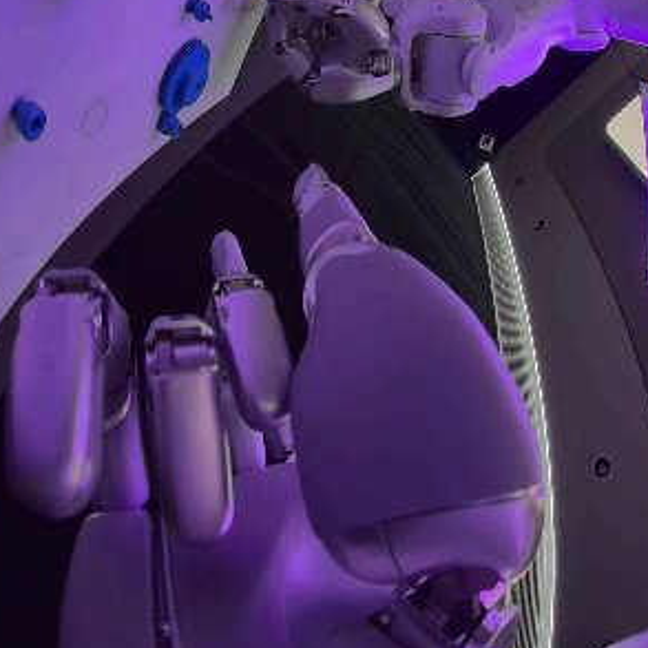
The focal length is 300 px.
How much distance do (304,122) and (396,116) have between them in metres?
1.151

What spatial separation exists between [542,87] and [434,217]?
2.011 metres

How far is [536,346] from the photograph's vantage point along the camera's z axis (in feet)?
4.722

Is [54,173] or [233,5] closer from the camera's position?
[54,173]

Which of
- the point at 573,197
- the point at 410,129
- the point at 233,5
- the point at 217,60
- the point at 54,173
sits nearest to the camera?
the point at 54,173

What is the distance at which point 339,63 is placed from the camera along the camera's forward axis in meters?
0.252

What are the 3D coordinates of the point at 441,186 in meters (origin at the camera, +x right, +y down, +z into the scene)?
(0.887, -0.808, 2.037)

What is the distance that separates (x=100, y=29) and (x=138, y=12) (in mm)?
30

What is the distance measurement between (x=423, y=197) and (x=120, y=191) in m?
1.833

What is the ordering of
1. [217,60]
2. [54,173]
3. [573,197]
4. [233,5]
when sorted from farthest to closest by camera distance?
[573,197], [217,60], [233,5], [54,173]

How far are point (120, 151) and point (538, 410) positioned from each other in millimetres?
1705

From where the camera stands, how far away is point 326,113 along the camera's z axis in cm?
143.2

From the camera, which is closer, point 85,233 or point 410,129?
point 85,233

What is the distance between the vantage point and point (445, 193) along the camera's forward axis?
205.1cm

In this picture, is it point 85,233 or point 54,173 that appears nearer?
point 54,173

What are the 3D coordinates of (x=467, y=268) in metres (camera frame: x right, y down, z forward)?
(0.950, -0.277, 1.822)

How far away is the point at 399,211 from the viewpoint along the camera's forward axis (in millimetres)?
1537

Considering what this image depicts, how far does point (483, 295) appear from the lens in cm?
184.6

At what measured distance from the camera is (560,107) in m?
2.022

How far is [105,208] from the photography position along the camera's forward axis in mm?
242

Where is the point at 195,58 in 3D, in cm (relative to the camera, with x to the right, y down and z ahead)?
(-10.9, -17.9, 19.7)

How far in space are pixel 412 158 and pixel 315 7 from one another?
1.942m

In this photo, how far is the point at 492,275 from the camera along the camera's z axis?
6.454 ft
